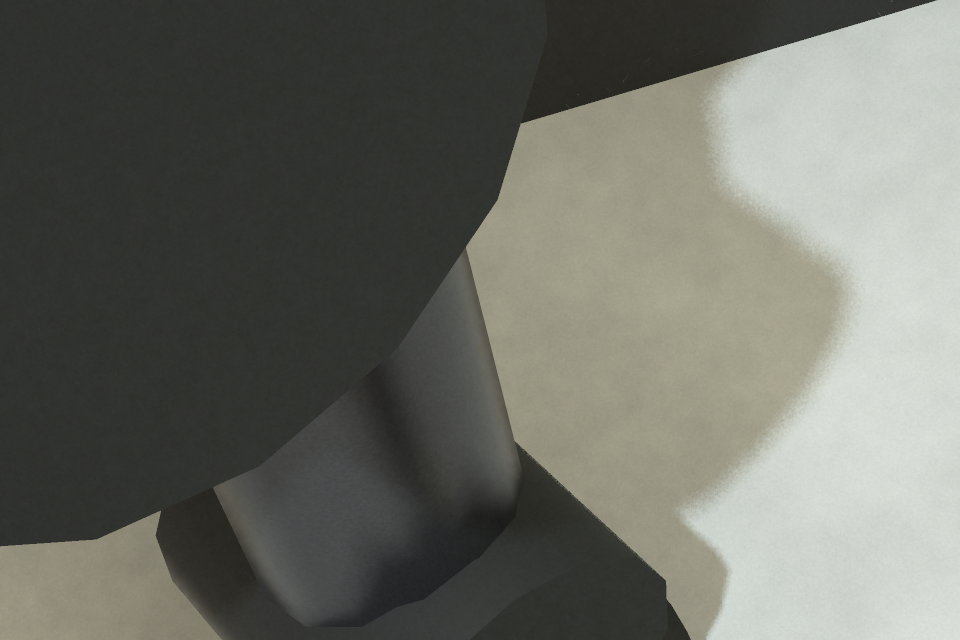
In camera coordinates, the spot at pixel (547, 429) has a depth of 62 cm.
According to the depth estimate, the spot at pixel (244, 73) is 17 cm from the camera.
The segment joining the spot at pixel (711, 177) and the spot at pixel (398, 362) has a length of 32 cm.
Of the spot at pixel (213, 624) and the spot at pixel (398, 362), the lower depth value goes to the spot at pixel (398, 362).
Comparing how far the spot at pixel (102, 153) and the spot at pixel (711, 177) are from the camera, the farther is the spot at pixel (711, 177).
